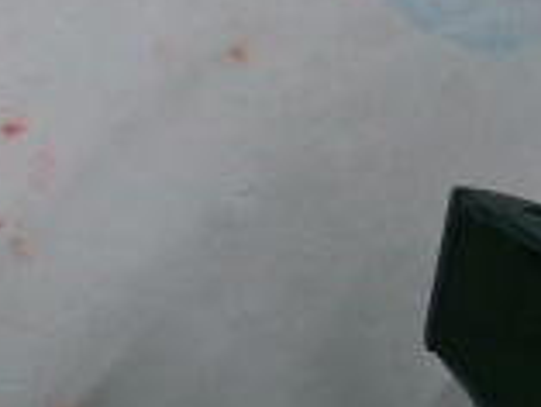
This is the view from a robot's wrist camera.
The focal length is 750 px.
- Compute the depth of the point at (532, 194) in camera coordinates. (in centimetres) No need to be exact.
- 13 cm
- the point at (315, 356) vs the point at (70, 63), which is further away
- the point at (70, 63)
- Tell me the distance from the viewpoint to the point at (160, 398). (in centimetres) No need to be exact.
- 12 cm
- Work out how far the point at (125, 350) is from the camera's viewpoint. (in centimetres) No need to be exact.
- 12 cm
